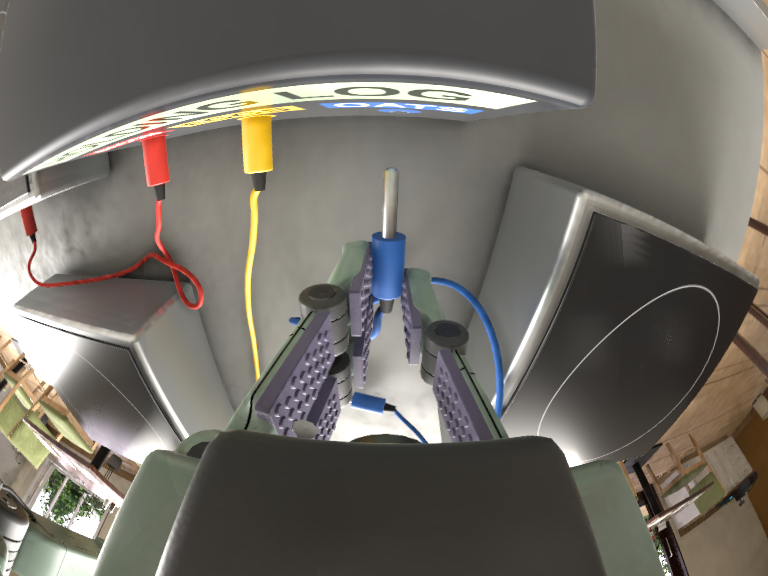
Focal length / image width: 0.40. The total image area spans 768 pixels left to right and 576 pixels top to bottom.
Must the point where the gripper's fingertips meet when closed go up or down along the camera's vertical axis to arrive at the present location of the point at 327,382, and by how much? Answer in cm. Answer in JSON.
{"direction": "down", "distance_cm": 2.4}

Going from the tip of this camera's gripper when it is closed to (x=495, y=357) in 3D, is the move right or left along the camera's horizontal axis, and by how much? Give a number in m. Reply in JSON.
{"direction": "right", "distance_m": 0.057}

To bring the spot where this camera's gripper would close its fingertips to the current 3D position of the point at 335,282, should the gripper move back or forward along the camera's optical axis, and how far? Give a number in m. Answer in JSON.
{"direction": "back", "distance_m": 0.032}

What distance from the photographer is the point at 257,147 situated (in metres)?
0.127

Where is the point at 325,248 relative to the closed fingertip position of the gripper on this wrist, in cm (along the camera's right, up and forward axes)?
(-4.0, 3.3, 6.8)

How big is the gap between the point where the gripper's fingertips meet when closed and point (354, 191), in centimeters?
8.5

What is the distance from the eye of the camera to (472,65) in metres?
0.048

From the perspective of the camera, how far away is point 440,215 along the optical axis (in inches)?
7.40

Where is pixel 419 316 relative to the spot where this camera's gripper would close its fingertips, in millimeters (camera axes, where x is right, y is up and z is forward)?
(11, -4, -26)

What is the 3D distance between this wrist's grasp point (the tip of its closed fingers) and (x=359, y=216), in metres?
0.079

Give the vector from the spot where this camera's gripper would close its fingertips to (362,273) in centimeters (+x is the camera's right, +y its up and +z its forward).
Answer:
(-0.9, 1.1, -2.6)

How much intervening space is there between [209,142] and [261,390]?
184mm

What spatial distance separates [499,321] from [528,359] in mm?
34

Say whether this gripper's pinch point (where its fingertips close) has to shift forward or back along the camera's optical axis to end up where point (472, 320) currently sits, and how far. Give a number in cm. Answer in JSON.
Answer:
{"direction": "forward", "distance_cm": 8.4}

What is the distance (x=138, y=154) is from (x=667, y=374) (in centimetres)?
42.5

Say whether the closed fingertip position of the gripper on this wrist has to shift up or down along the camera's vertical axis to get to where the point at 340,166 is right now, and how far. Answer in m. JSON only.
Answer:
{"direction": "up", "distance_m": 0.080}

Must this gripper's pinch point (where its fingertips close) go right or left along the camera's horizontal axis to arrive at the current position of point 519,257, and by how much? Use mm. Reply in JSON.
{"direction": "right", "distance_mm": 72}

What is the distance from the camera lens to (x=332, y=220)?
0.628ft

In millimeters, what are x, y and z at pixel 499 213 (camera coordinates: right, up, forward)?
(75, 48, 185)

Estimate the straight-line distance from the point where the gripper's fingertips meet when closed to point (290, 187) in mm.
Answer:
105
